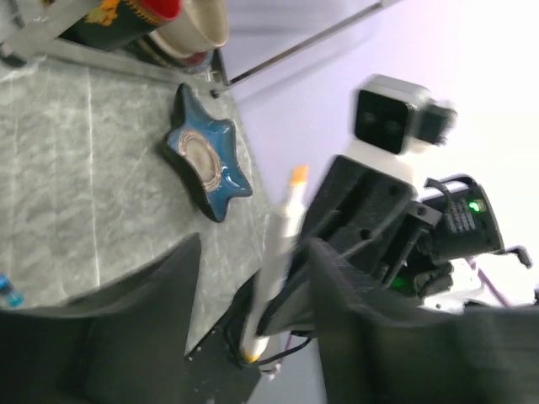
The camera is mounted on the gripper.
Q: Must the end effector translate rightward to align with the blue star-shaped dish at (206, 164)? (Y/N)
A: N
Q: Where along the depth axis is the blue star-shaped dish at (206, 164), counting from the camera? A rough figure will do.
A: I'd say 554 millimetres.
